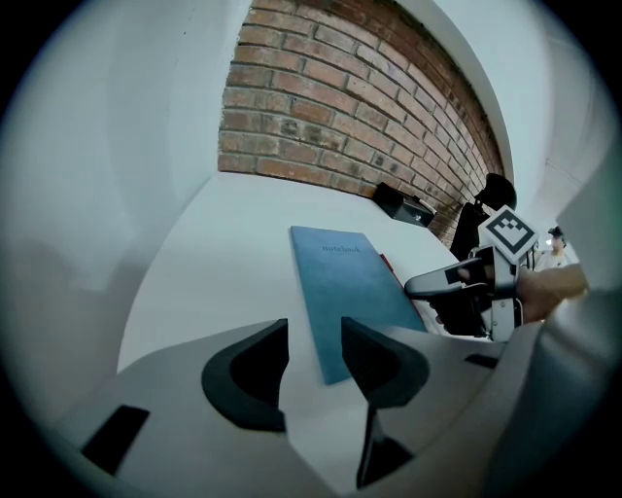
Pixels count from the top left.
depth diff the spot at (230, 189) - the spot at (215, 244) ... 12 cm
Euclidean the spot at (375, 120)–the spot at (295, 143) ... 26 cm
viewer distance to the spot at (375, 120) ... 35 cm
the spot at (300, 218) range from camera ... 28 cm
camera proximity the spot at (181, 213) vs the spot at (209, 323) ... the spot at (209, 323)
real distance the spot at (209, 323) to the spot at (215, 244) ... 10 cm
the spot at (295, 143) z-depth ... 36 cm
